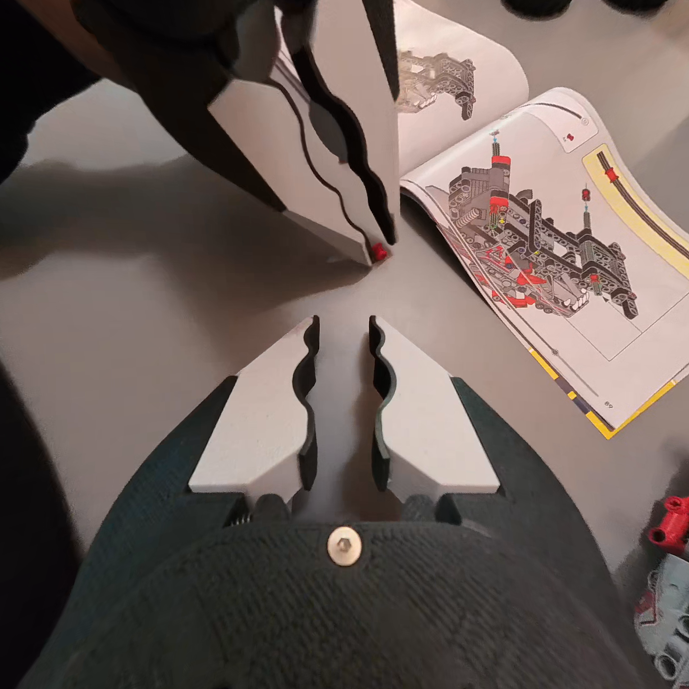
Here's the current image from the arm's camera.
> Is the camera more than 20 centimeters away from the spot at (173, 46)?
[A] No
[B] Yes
[A]
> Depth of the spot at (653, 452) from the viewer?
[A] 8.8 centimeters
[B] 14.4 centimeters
[B]
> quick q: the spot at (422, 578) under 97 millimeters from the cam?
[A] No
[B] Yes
[B]
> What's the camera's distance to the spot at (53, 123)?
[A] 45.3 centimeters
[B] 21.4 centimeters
[B]
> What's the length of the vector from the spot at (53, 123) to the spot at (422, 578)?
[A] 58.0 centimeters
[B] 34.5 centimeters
[B]
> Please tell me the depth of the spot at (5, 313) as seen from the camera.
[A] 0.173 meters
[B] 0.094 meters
[A]
